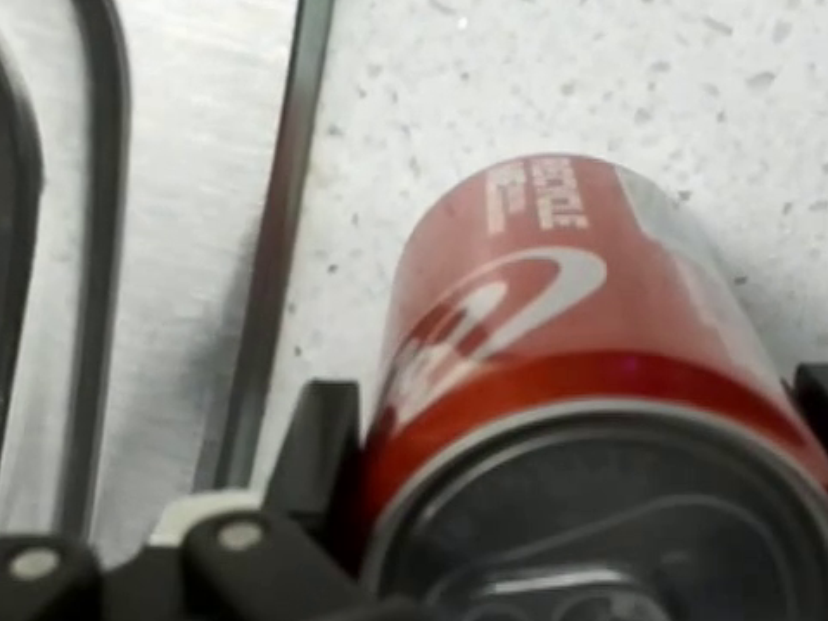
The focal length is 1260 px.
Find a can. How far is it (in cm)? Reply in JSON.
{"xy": [595, 485], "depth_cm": 13.5}
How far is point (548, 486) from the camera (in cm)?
13.5
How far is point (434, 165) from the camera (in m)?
0.228
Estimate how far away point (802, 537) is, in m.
0.133
